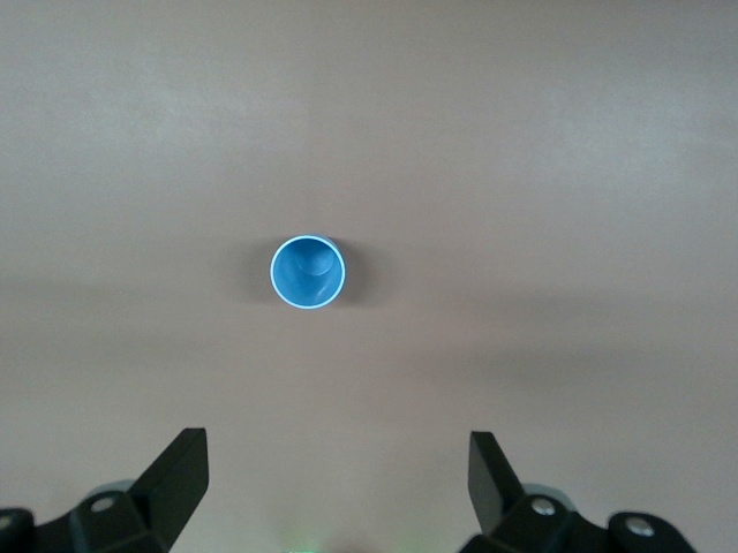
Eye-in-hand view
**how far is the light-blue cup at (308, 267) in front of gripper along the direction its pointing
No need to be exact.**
16 inches in the pointing direction.

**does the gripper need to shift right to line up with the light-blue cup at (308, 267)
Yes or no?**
no

